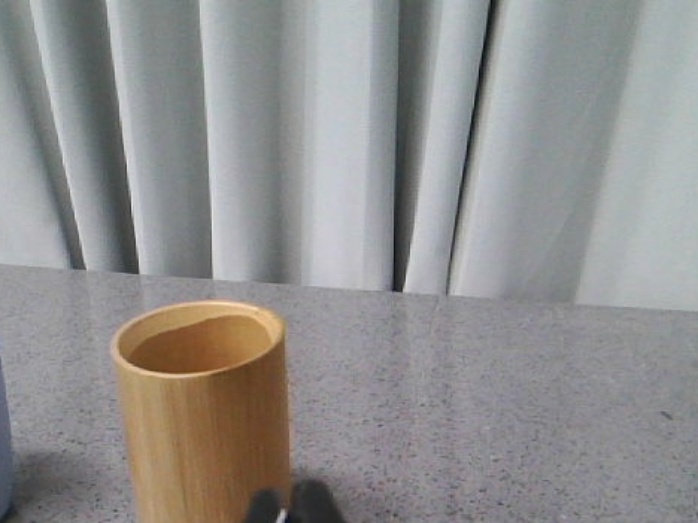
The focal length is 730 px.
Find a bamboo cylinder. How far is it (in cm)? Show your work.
Pixel: (224, 455)
Opposite edges: (130, 460), (288, 435)
Span in pixels = sqrt((288 - 130)**2 + (460 - 435)**2) = 160 px
True span ~ 7.3 cm
Distance from the camera = focal length * true span / span in pixels = 730 * 7.3 / 160 = 33.3 cm
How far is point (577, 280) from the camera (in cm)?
71.0
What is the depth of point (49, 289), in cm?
74.5
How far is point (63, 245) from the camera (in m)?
0.81
